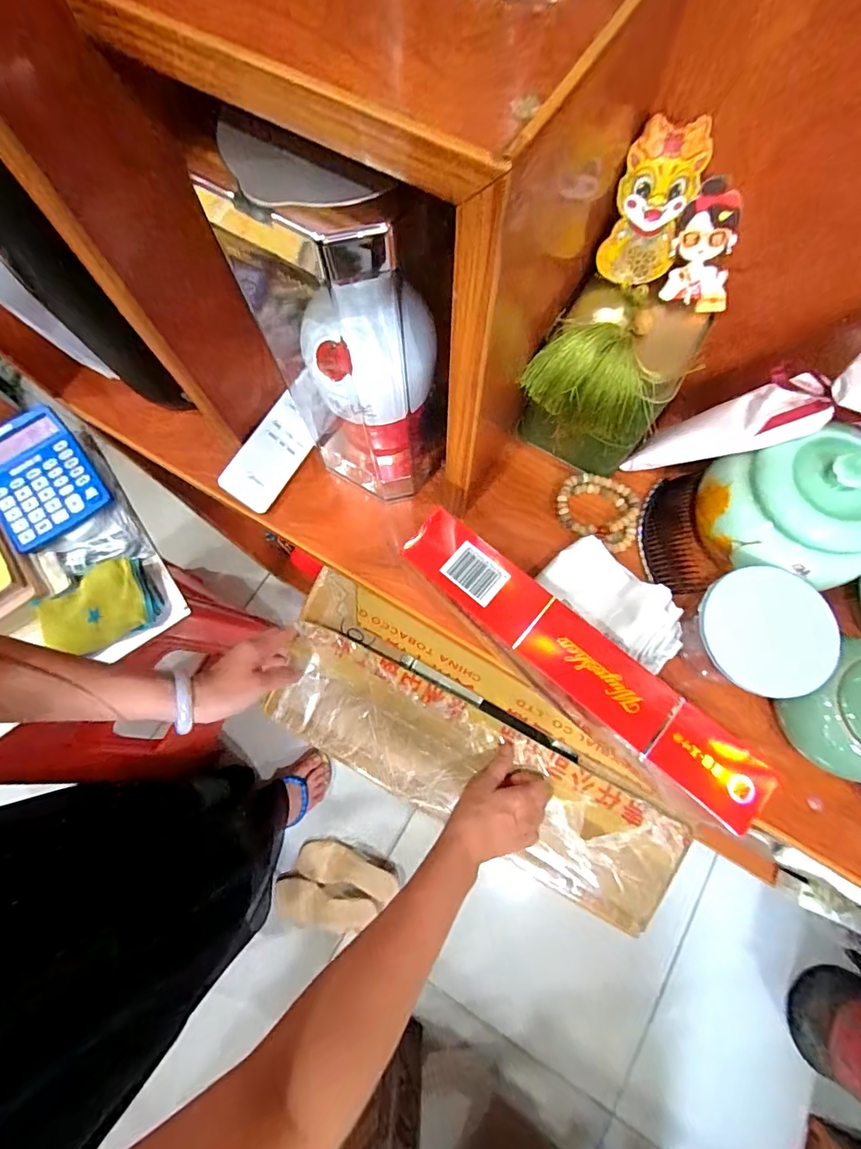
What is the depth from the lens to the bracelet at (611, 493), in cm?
44.0
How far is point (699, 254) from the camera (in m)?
0.323
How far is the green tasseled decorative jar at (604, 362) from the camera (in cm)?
39.7
